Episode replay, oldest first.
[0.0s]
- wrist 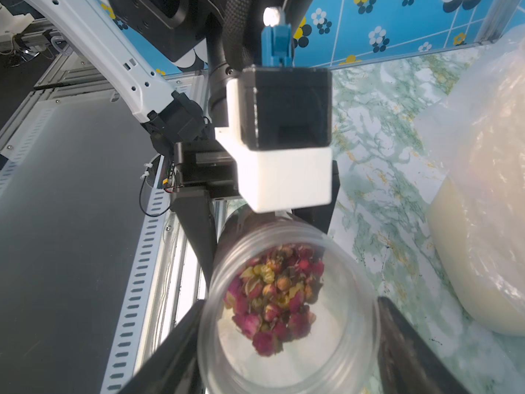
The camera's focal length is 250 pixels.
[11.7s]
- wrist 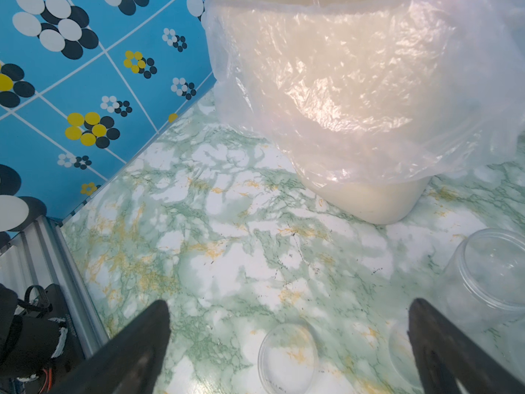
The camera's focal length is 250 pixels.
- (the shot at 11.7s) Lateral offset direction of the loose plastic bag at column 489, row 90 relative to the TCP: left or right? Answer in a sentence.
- That's right.
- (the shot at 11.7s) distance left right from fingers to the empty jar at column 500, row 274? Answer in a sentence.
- It's 6.3 inches to the right.
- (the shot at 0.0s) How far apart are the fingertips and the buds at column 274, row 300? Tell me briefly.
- 1.1 inches from the fingertips.
